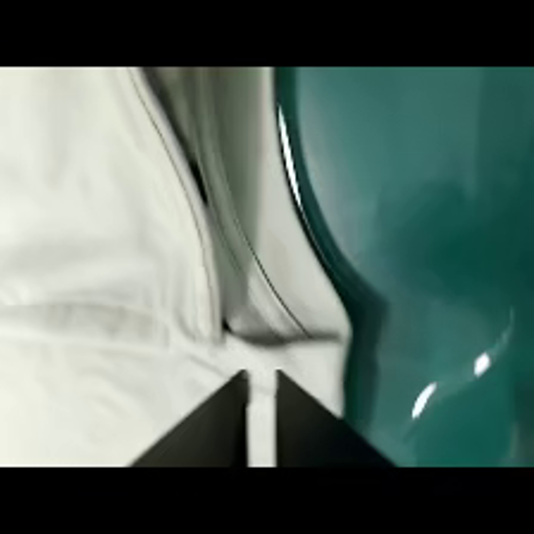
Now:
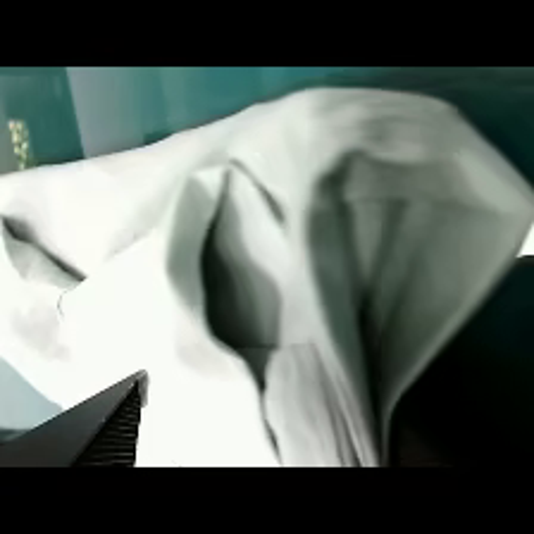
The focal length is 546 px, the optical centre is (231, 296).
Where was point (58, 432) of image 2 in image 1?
on the gripper
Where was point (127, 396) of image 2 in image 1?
on the gripper
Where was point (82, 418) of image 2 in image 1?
on the gripper
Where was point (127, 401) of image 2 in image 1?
on the gripper
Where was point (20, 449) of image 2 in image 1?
on the gripper
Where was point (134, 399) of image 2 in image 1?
on the gripper
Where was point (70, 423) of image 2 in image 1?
on the gripper
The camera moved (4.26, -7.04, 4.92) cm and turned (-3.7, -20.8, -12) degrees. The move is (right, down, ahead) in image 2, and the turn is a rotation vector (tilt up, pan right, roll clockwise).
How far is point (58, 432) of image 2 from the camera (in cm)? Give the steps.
Same point in image 1: it moves with the camera, so can't triangulate
Estimated depth ≈ 12.5 cm
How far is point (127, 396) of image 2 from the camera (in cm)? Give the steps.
Same point in image 1: it moves with the camera, so can't triangulate
Estimated depth ≈ 14.9 cm
